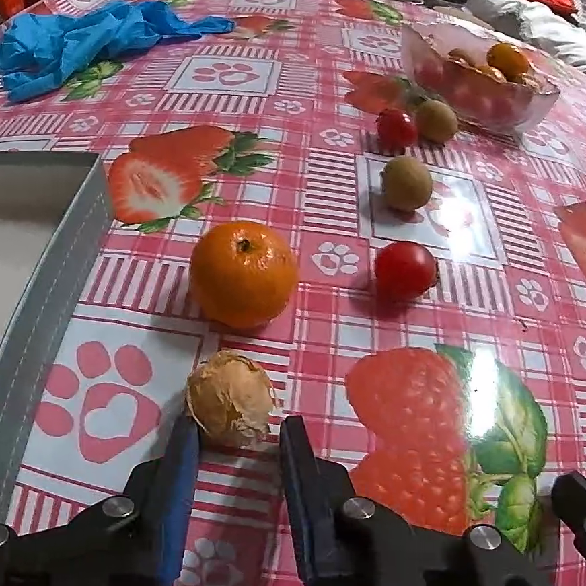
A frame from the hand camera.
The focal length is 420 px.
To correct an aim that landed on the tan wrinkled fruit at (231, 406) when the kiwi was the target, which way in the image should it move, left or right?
Right.
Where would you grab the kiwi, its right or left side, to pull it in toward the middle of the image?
Left.
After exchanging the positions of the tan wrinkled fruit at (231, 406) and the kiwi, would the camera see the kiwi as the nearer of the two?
Yes.
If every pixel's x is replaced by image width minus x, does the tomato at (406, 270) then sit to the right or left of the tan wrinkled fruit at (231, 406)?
Left.
